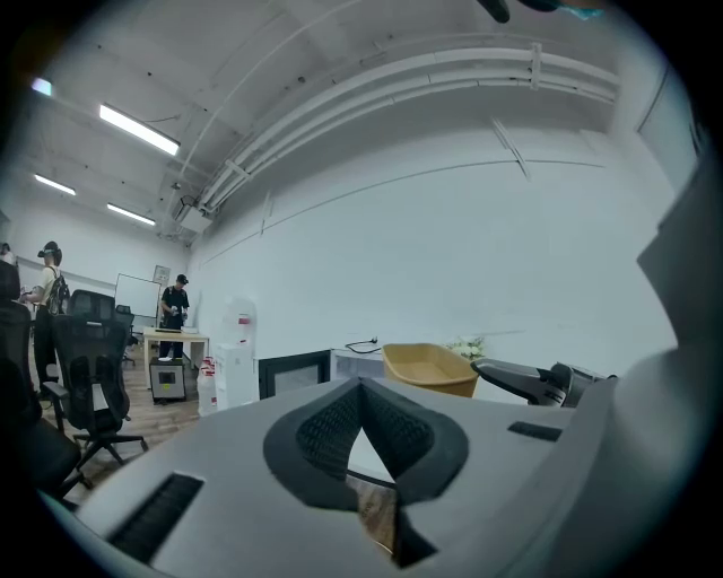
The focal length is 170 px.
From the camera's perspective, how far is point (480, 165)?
980 mm

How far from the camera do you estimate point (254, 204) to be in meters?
2.391

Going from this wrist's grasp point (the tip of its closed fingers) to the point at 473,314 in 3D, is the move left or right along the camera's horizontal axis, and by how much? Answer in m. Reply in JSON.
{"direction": "right", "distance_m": 0.638}

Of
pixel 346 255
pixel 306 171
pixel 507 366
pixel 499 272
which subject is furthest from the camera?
pixel 306 171

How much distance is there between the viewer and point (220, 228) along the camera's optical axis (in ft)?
9.927

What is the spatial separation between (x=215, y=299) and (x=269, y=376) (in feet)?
9.905

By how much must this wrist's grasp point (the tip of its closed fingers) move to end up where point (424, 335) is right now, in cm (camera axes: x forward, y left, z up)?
(87.8, -36.8, -23.0)

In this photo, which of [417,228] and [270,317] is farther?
[270,317]

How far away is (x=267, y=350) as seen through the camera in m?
1.601

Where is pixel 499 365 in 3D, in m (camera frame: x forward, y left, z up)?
(0.151, -0.153, -0.085)

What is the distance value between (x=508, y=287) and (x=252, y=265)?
2.616 m

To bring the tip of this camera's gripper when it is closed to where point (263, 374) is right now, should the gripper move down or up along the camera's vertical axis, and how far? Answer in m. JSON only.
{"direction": "down", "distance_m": 0.244}

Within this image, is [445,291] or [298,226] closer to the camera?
[445,291]

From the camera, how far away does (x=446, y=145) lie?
1.135 m

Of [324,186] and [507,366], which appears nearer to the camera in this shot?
[507,366]

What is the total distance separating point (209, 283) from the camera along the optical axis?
2772mm

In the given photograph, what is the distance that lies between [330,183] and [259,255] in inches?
49.58

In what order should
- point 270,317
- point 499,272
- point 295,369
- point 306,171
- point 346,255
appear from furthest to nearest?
1. point 306,171
2. point 270,317
3. point 346,255
4. point 499,272
5. point 295,369

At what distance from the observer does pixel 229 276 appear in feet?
7.608

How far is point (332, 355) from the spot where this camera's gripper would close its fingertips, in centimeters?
78.3

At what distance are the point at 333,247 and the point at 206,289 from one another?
11.005 feet

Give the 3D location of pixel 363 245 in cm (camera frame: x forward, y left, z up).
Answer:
(130.2, -0.6, 34.3)

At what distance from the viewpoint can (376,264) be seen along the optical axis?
122.3cm

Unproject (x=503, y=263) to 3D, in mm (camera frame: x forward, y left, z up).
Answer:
(849, -844, 156)

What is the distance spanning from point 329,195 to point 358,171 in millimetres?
388

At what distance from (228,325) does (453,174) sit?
2.627 metres

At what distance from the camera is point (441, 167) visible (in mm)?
1124
